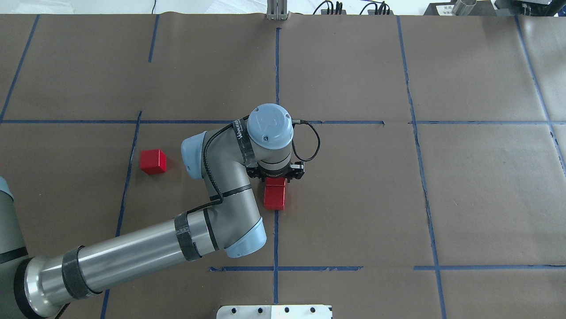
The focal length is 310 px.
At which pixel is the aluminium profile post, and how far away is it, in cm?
(277, 9), 99.3 cm
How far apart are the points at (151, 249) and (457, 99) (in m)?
0.914
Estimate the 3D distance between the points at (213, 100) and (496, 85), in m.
0.858
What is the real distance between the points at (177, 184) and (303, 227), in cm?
35.3
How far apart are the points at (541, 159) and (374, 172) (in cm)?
47.1
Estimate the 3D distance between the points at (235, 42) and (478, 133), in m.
0.782
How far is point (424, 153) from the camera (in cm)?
86.4
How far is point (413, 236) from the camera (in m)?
0.788
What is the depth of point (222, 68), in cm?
96.8
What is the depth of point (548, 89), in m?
0.939
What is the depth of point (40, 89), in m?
0.929
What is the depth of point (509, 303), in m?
0.734
